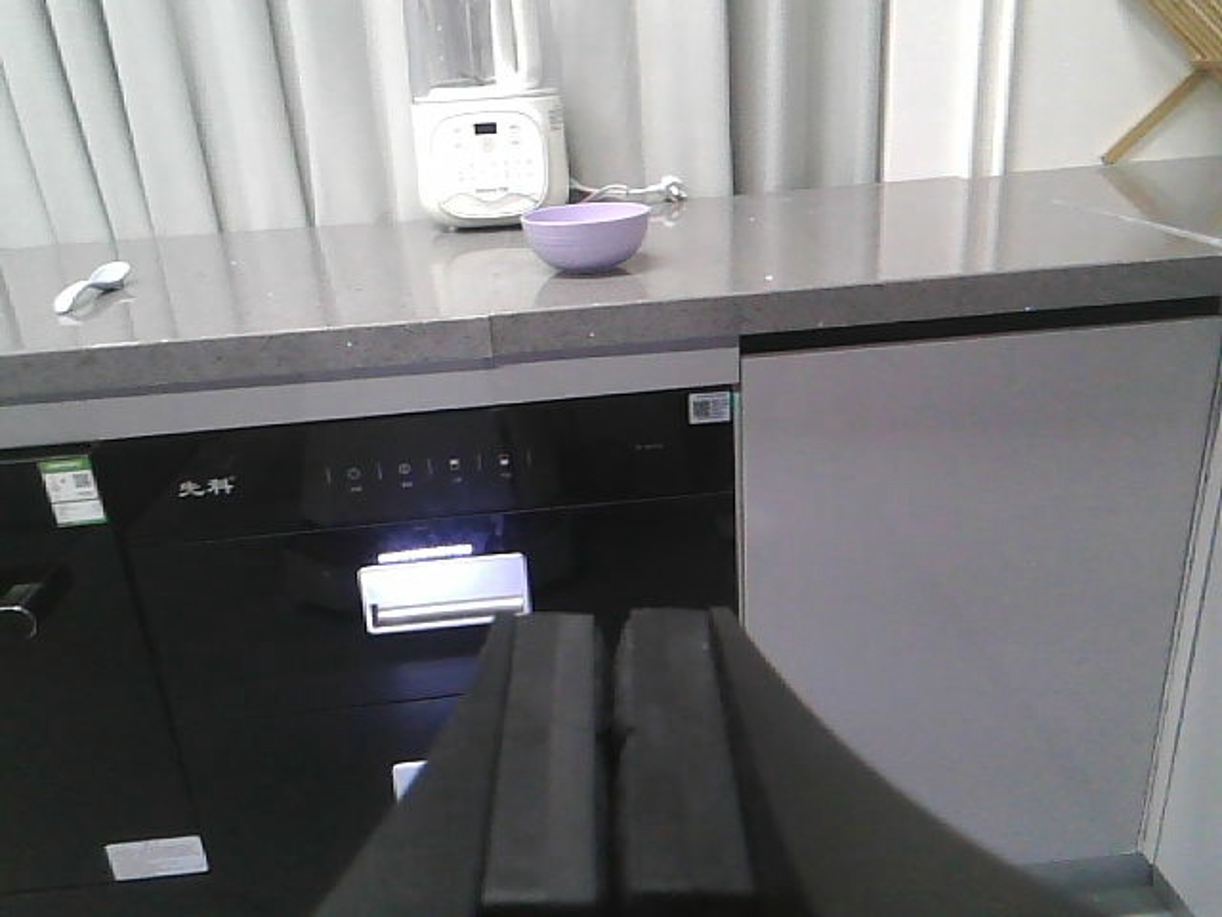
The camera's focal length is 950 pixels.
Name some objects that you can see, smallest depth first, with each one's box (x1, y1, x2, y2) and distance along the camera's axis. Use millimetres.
purple bowl: [521, 203, 649, 273]; 924 mm
black disinfection cabinet: [95, 390, 737, 915]; 977 mm
white spoon: [53, 262, 130, 315]; 1052 mm
white blender: [407, 0, 569, 227]; 1221 mm

